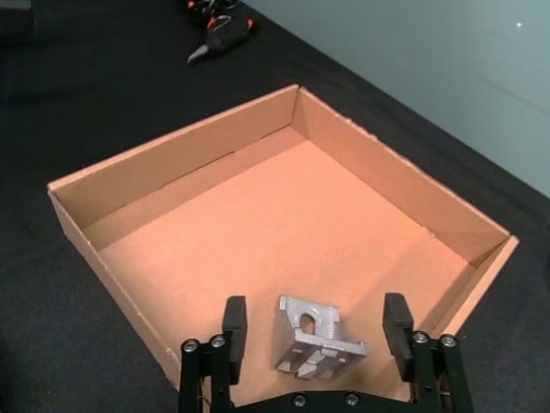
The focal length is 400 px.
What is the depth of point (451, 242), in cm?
28.4
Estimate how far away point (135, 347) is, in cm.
20.3
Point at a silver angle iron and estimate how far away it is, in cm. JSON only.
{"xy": [316, 346], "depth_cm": 17.8}
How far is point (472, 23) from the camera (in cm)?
59.2
